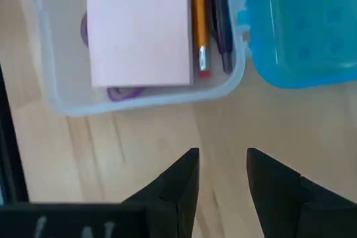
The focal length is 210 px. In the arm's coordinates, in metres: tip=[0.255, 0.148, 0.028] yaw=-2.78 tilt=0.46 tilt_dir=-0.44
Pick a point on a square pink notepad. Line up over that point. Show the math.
Square pink notepad: pixel (140, 42)
Where the gripper would land: (238, 144)
Gap right in the image: about -0.059 m
Gap up in the image: about 0.066 m
Image right, in the arm's axes = (cos(yaw), sin(yaw)) = (cos(-2.78), sin(-2.78)) = (-0.935, -0.354)
Image up, in the arm's axes = (-sin(yaw), cos(yaw)) = (0.354, -0.935)
Move = gap right * image right + gap up * image up = -0.059 * (-0.935, -0.354) + 0.066 * (0.354, -0.935) = (0.079, -0.041) m
New position = tip + move = (0.255, 0.148) + (0.079, -0.041) = (0.334, 0.107) m
Length of the move = sqrt(0.079^2 + (-0.041)^2) = 0.089 m
Lined up before the move (within 0.02 m)? 0.089 >= 0.02, so no
